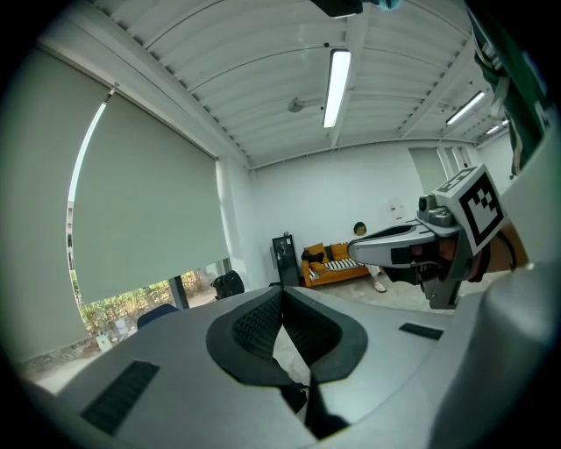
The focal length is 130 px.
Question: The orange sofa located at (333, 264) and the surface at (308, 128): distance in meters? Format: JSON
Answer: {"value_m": 2.91}

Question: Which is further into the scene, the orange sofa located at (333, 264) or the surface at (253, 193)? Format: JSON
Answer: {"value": "surface at (253, 193)"}

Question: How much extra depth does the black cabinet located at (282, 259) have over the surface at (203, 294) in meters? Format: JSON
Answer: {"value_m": 1.10}

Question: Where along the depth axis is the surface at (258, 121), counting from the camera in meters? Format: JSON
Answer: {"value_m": 2.07}

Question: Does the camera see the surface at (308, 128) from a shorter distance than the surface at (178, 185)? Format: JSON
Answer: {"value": false}

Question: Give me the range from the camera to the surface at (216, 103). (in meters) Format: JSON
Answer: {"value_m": 1.46}

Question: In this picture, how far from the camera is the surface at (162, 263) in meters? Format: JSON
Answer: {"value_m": 0.96}

